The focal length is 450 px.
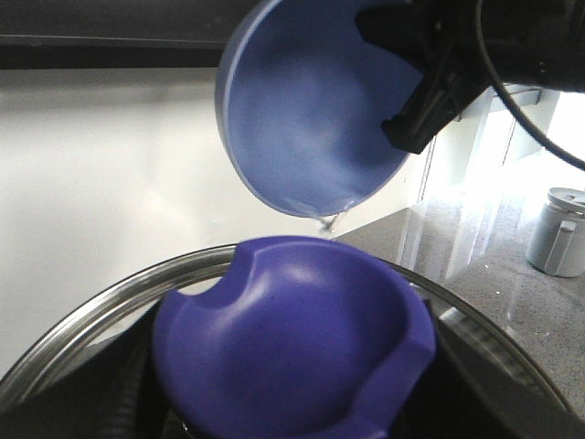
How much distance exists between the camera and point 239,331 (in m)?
0.083

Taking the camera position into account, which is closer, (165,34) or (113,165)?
(165,34)

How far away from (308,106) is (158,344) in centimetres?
26.1

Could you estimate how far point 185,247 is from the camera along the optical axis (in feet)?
1.799

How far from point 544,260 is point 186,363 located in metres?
0.789

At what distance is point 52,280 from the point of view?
44.3 cm

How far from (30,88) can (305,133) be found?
23.3 centimetres

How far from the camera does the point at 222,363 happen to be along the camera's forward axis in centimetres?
7.5

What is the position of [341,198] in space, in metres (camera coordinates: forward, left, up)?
(0.316, -0.034, 0.002)

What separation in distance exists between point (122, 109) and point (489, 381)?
1.408 ft

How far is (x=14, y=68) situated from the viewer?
308 mm

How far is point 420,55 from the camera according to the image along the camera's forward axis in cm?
27.5

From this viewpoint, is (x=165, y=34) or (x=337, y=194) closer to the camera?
(x=337, y=194)

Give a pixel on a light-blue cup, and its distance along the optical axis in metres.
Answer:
[311, 110], 0.317 metres

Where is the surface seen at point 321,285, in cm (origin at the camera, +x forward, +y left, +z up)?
(9.6, -0.6, -1.8)

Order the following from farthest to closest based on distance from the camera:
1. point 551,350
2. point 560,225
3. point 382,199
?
point 382,199
point 560,225
point 551,350

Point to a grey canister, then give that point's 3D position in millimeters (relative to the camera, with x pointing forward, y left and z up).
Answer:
[559,233], at (699, -410, -50)

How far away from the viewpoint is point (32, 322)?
17.47 inches

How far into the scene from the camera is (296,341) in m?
0.083
